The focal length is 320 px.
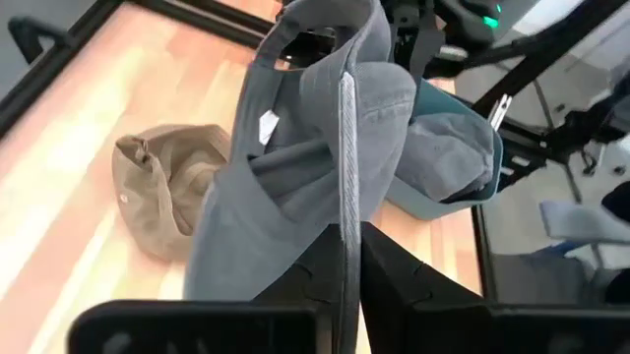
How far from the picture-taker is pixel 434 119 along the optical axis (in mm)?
461

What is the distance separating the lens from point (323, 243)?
8.5 centimetres

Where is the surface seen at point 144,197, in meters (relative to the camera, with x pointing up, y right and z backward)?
(-0.020, -0.206, -0.375)

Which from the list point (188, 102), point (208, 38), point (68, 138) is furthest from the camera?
point (208, 38)

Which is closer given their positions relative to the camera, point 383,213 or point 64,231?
point 64,231

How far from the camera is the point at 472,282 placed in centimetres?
51.9

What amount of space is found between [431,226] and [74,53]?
0.618 meters

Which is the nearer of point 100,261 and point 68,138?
point 100,261

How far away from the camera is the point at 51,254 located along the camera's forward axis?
13.77 inches

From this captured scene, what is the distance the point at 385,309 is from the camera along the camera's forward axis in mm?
71

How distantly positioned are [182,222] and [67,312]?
143 millimetres

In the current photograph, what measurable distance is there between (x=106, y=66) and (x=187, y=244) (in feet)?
1.041

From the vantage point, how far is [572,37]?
0.503m

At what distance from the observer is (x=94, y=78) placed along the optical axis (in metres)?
0.465

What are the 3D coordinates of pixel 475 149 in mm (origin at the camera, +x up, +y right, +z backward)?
(44, 232, -465)

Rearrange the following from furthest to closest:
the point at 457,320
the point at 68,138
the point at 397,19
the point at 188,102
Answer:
the point at 188,102 → the point at 68,138 → the point at 397,19 → the point at 457,320

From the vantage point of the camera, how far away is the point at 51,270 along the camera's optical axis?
1.124ft

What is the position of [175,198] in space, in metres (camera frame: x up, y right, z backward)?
(-0.023, -0.183, -0.409)

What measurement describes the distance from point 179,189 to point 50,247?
5.84 inches

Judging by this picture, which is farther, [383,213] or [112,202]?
[383,213]

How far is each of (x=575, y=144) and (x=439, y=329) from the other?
882mm

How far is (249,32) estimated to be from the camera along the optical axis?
1.994 ft

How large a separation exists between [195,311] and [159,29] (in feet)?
2.095
